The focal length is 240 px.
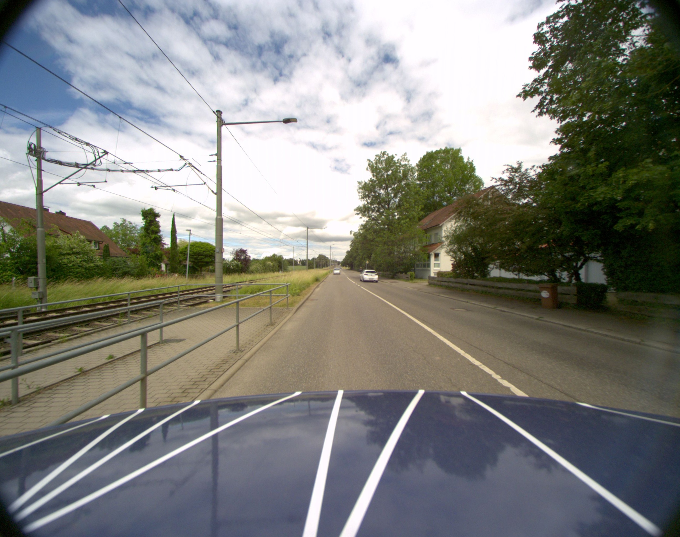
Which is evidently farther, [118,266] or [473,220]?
[118,266]

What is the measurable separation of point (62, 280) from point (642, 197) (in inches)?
1215

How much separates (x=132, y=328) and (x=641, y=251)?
46.0ft

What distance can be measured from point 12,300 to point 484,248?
24.1 metres

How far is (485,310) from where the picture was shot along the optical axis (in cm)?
971

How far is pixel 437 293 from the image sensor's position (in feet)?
51.3

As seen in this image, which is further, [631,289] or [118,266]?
[118,266]

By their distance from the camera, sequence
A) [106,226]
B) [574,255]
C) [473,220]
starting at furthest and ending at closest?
1. [106,226]
2. [473,220]
3. [574,255]

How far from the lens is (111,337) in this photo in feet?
19.8

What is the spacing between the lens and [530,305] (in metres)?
10.3

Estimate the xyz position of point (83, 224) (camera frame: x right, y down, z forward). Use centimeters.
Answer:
(-3545, -641, 3282)

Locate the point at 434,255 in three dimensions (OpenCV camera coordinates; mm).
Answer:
(12369, -2016, 31577)

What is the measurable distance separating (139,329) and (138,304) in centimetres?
738

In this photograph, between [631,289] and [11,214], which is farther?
[11,214]

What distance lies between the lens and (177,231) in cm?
3219

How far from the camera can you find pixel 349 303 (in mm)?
11632

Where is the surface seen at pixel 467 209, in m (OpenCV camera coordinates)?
(6.29, -3.08, 11.90)

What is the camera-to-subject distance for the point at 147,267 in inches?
1045

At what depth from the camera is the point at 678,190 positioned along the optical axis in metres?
4.98

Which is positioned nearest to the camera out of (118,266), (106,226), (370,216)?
(118,266)

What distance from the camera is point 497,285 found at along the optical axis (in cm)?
1244

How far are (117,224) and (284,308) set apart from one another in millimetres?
53975

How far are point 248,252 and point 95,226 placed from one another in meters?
24.7
